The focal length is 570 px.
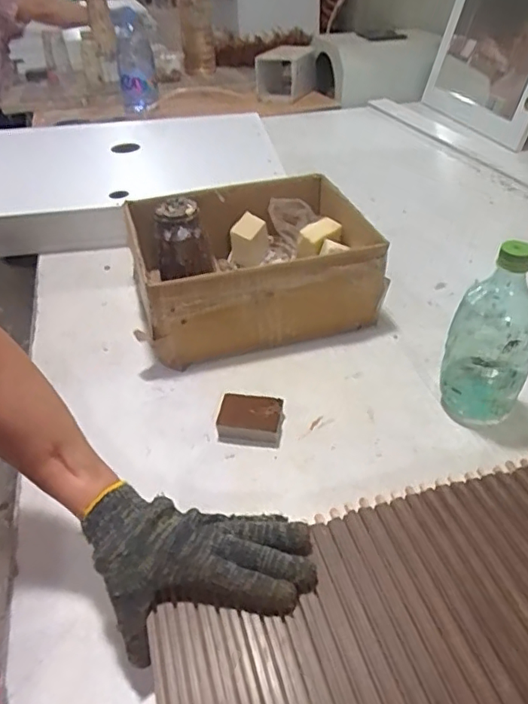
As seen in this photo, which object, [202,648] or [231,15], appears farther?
[231,15]

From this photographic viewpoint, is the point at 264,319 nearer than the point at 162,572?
No

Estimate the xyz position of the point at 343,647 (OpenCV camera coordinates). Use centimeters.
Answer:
(5.8, 21.5, 41.4)

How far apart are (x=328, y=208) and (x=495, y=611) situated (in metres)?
0.620

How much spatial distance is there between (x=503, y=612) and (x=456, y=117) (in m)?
1.476

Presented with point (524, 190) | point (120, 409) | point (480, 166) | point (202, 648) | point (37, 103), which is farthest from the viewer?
point (37, 103)

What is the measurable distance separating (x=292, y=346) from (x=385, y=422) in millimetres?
175

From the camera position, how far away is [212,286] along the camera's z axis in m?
0.693

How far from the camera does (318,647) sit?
41.4 cm

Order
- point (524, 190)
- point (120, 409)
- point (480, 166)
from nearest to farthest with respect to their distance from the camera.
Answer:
point (120, 409)
point (524, 190)
point (480, 166)

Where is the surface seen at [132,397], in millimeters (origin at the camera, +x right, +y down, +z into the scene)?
(-166, 57, 715)

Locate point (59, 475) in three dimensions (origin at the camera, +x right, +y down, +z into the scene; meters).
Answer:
(-0.171, 0.103, 0.472)

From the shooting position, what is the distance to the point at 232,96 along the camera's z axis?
1.755 meters

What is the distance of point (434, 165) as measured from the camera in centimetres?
130.6

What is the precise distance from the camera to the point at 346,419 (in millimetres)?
662

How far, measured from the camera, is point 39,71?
85.14 inches

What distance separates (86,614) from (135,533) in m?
0.100

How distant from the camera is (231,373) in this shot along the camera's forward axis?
28.72 inches

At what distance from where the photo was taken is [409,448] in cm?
62.9

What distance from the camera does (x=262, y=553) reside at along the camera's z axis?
0.451 meters

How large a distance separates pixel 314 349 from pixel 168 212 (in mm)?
266

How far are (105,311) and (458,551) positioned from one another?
0.604 meters

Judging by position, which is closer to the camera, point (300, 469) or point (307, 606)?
point (307, 606)
